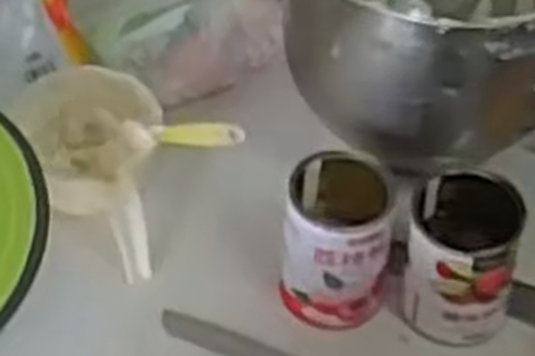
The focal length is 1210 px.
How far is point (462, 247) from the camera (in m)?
0.792
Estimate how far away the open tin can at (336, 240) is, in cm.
84.7
